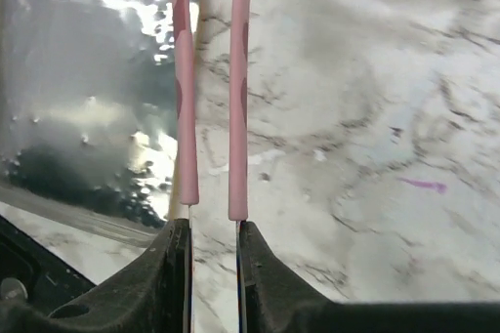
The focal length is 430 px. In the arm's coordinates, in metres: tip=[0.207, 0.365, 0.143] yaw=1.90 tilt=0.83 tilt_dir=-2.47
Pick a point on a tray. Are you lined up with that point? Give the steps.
Tray: at (74, 140)
Spot straight below the gripper: (294, 185)
Offset right in the image ≈ -0.165 m
Offset up in the image ≈ 0.029 m
Image right, in the arm's axes = (cos(yaw), sin(yaw)) = (cos(1.90), sin(1.90)) = (-0.323, 0.946)
Image up, in the arm's axes = (-sin(yaw), cos(yaw)) = (-0.946, -0.323)
Move = offset right × image right + offset up × image up = -0.165 × (-0.323, 0.946) + 0.029 × (-0.946, -0.323) = (0.026, -0.165) m
New position = tip + move = (0.207, 0.365) + (0.026, -0.165) = (0.233, 0.200) m
Distance to move = √(0.026² + (-0.165)²) = 0.167 m
Lined up (within 0.02 m)? 0.167 ≥ 0.02, so no
